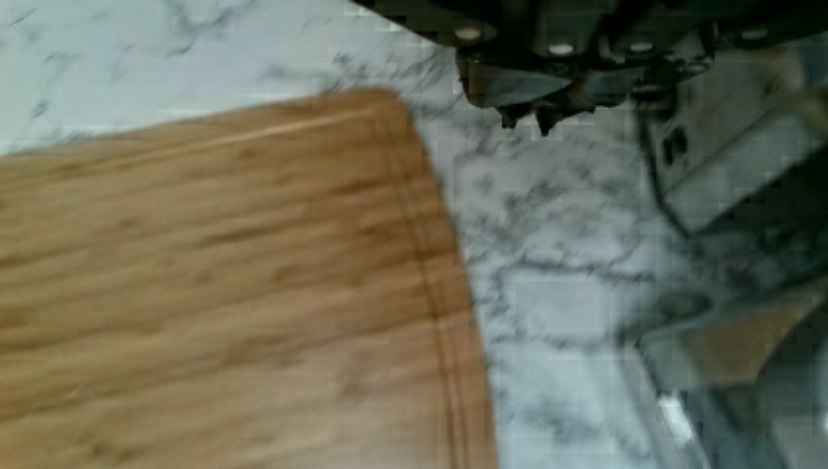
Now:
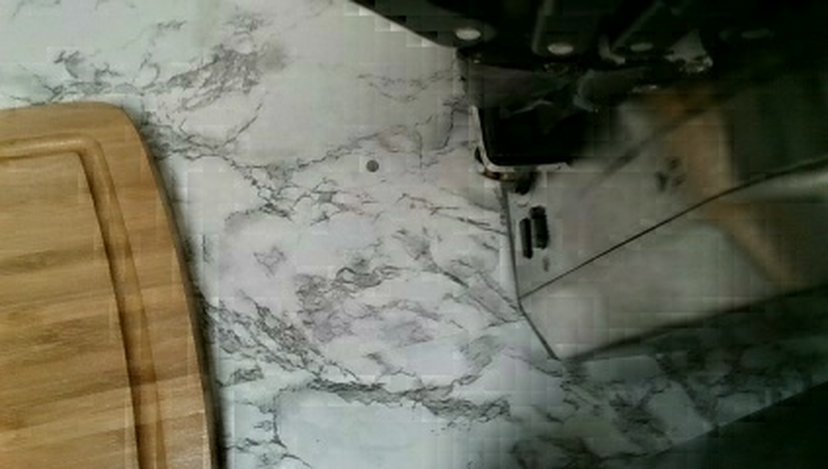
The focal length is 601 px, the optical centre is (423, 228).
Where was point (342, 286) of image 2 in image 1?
[532, 200]
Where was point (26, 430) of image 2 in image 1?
[362, 286]
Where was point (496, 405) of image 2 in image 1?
[643, 275]
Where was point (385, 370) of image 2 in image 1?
[566, 253]
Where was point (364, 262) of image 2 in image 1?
[546, 184]
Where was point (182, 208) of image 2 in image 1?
[429, 154]
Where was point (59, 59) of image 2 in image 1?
[335, 60]
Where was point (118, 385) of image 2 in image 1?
[410, 261]
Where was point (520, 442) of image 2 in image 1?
[661, 298]
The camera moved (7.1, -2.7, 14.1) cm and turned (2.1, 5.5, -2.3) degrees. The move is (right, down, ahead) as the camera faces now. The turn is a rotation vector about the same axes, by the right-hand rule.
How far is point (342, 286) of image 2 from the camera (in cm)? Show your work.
Match in image 1: (532, 200)
Lens distortion: small
With the camera's turn undone = (532, 200) rotated by (-2.1, -5.5, 2.3) degrees = (474, 225)
Disparity in x = 474 - 342 = 132 px
Pixels from centre = 474 - 423 = 51 px
Depth = (focal length * move right - pixels from centre * move ahead) / disparity = (601 * 7.1 - 51 * 14.1) / 132 = (4267.1 - 719.1) / 132 = 3548 / 132 = 26.9 cm
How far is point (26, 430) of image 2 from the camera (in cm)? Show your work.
Match in image 1: (362, 286)
Lens distortion: small
With the camera's turn undone = (362, 286) rotated by (-2.1, -5.5, 2.3) degrees = (300, 306)
Disparity in x = 300 - 26 = 274 px
Pixels from centre = 300 - 423 = -123 px
Depth = (focal length * move right - pixels from centre * move ahead) / disparity = (601 * 7.1 - (-123) * 14.1) / 274 = (4267.1 - (-1734.3)) / 274 = 6001.4 / 274 = 21.9 cm
